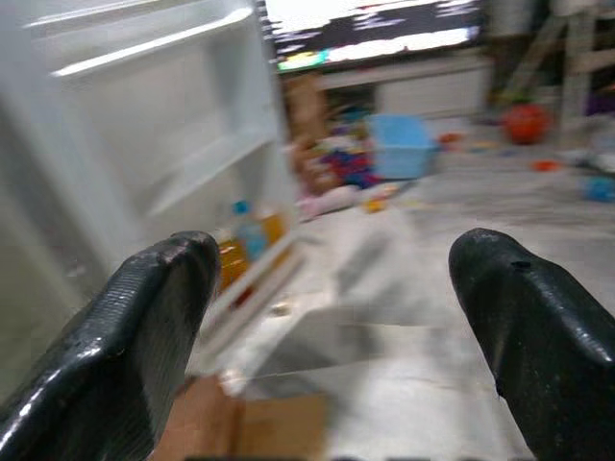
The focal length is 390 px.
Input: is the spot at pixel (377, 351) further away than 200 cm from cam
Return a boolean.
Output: False
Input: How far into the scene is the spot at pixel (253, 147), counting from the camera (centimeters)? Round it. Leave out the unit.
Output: 78
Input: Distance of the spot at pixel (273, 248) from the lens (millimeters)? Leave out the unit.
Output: 870
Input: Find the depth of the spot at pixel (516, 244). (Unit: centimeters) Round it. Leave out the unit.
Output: 9
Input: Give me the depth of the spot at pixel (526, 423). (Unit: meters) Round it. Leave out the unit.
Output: 0.07
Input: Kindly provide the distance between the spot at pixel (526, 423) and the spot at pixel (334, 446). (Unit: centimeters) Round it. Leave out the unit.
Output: 90
